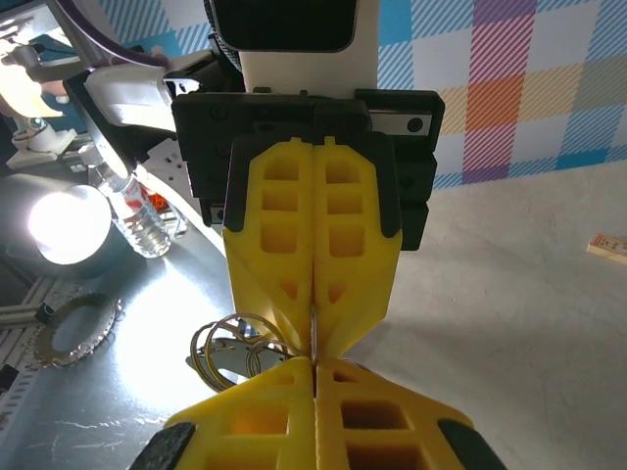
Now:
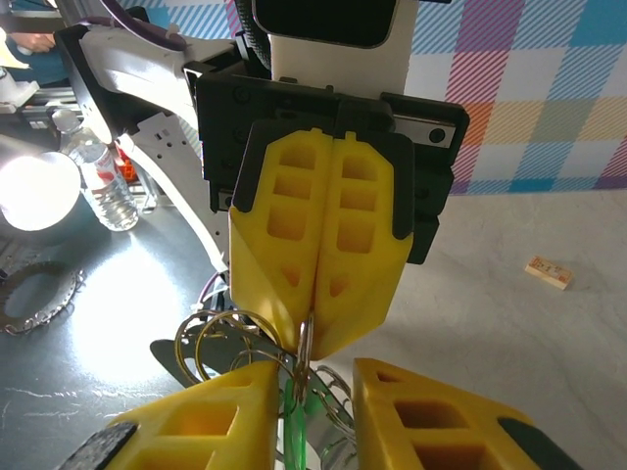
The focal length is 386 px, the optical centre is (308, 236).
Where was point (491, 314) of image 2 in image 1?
[553, 303]
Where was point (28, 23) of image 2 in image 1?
[55, 71]
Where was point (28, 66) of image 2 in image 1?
[62, 113]
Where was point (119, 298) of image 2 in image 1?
[156, 323]
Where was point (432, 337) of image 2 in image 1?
[487, 334]
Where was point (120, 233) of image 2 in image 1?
[154, 259]
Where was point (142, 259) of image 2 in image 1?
[177, 283]
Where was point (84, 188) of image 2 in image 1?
[116, 218]
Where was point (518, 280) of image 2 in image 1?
[580, 262]
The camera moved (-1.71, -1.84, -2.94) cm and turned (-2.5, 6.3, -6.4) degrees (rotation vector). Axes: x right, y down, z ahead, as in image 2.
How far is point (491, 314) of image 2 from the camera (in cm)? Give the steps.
Same point in image 1: (553, 303)
Lens distortion: small
Corrected for the turn = (553, 303) rotated by (2.5, -6.3, 6.4) degrees = (488, 305)
Shift in y = 305 − 314 = -9 px, too small to triangulate
Depth by eye ≈ 56.3 cm
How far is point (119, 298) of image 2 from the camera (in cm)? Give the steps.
Same point in image 1: (156, 323)
Lens distortion: small
Corrected for the turn = (156, 323) rotated by (2.5, -6.3, 6.4) degrees = (98, 289)
Shift in x = 98 − 119 = -21 px
Pixels from centre = 98 − 308 = -210 px
Depth = (focal length × move right − pixels from centre × move ahead) / shift = (386 × (-1.71) − (-210) × (-2.94)) / (-21) = (-660.06 − 617.4) / (-21) = -1277.46 / (-21) = 60.8 cm
